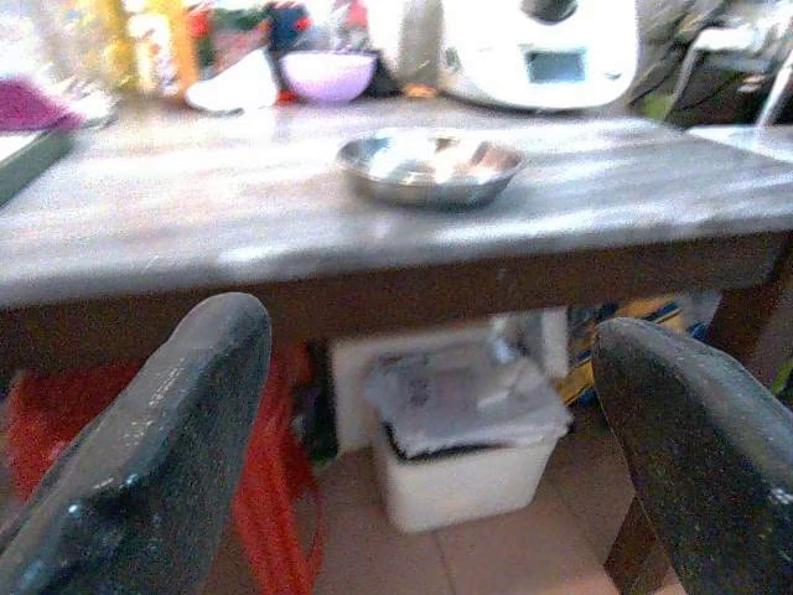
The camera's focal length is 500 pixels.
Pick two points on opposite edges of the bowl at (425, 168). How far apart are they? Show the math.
Real span ≈ 13.9 cm
Edges: (338, 161), (513, 175)
Span in pixels = √((513 − 338)² + (175 − 161)²) = 176 px
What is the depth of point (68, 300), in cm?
31.5
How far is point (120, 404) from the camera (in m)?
0.06
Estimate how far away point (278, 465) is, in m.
0.64
